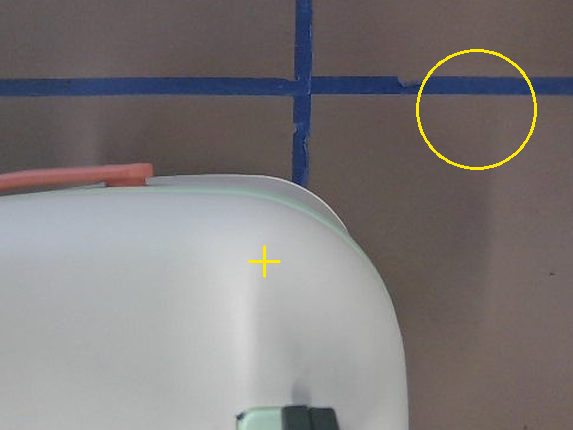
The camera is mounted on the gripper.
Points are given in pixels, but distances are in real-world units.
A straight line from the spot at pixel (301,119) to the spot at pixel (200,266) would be 0.182 m long.
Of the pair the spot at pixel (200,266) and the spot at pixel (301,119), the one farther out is the spot at pixel (301,119).
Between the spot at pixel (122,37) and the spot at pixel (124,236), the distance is 0.197 m.
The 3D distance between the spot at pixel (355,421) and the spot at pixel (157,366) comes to 0.064 m.
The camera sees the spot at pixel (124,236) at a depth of 0.164 m.
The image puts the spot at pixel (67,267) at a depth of 0.160 m.
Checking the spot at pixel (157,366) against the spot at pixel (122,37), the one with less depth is the spot at pixel (157,366).
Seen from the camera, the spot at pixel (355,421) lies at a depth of 0.170 m.
